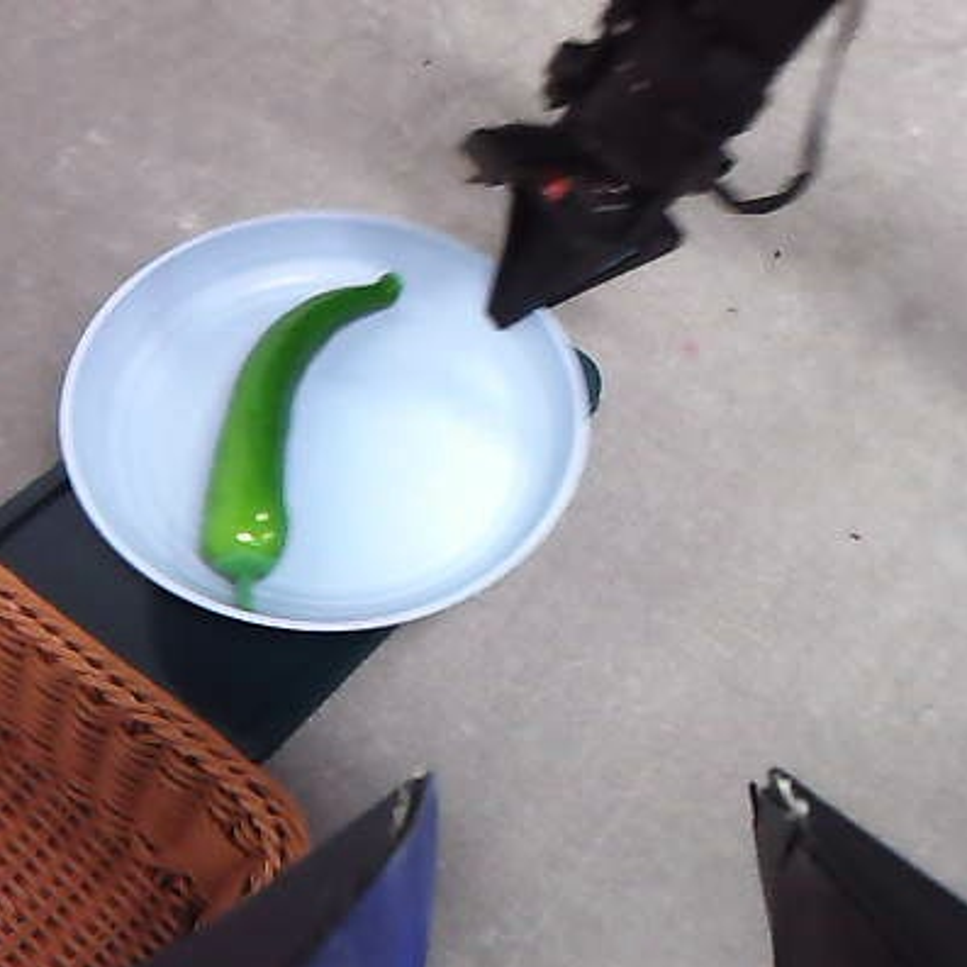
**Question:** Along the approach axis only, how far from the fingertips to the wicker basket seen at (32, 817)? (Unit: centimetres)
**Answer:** Approximately 23.0 centimetres.

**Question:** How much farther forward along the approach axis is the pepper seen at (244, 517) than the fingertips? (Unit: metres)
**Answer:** It's 0.309 metres.

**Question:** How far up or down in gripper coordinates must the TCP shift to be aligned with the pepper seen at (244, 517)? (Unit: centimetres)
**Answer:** In the gripper frame, the vertical correction needed to align with the pepper seen at (244, 517) is 5.7 centimetres down.

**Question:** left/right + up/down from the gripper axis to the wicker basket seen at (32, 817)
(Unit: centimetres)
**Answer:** To center the wicker basket seen at (32, 817) on the tool axis, the gripper moves 20.4 centimetres to the left and 14.6 centimetres down.

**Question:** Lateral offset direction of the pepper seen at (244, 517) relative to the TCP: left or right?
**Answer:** Left, judging by the image.

